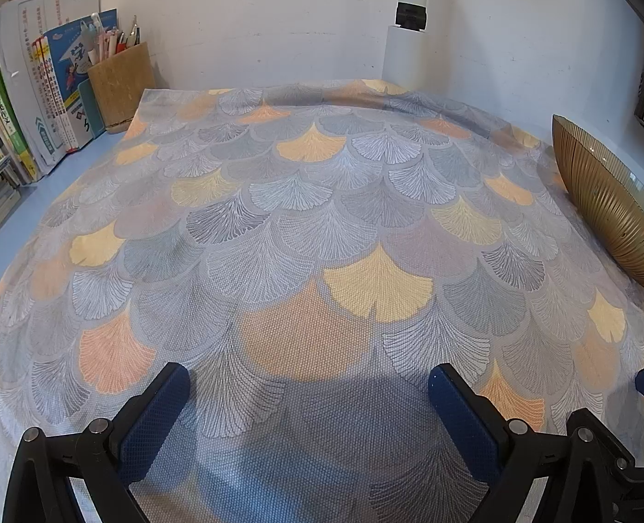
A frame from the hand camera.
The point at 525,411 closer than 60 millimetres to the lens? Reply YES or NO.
NO
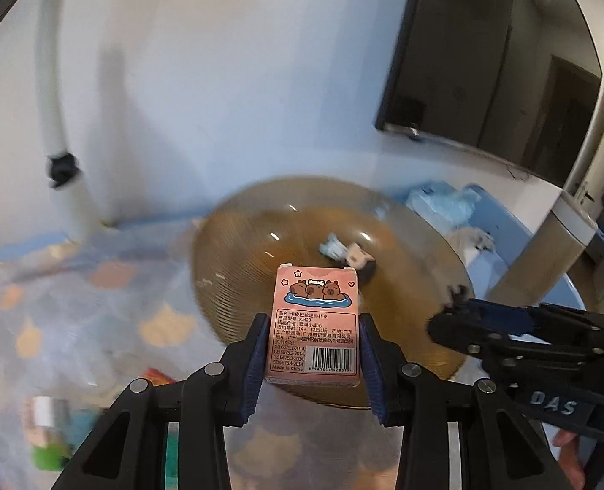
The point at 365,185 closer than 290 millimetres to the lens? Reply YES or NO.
NO
